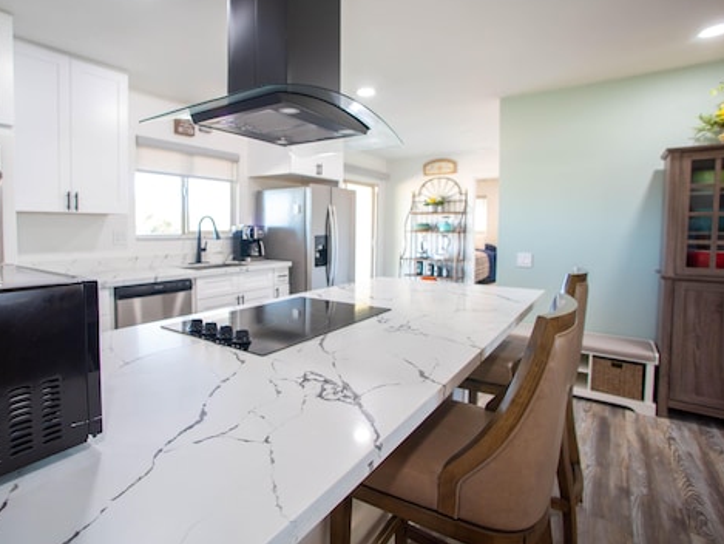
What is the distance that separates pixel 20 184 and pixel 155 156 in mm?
1209

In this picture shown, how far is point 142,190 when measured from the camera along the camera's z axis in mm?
3249

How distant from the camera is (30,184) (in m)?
2.23

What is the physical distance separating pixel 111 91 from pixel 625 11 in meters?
3.17

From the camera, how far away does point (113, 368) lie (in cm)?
103

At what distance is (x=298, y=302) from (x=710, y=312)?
266 cm

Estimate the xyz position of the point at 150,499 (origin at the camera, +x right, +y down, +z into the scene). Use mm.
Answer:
(-300, 319, 540)

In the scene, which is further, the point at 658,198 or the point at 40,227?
the point at 658,198

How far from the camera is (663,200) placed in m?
3.21

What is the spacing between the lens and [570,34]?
2501 millimetres

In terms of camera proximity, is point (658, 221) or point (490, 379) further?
point (658, 221)

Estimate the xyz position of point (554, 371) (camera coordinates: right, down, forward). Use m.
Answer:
(0.42, 0.22, 0.96)

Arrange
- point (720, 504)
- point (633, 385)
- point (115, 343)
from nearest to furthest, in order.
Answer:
point (115, 343) → point (720, 504) → point (633, 385)

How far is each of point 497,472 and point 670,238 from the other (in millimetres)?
2695

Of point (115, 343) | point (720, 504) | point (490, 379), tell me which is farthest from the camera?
point (720, 504)

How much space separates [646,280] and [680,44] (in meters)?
1.61

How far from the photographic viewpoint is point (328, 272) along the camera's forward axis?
4.21 meters

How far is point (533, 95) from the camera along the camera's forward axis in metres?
3.54

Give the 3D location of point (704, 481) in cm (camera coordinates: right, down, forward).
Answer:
(170, 105, 232)

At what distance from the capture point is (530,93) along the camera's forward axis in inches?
139

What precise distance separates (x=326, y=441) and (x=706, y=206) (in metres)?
3.20

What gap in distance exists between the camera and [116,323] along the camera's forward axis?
2.42 metres
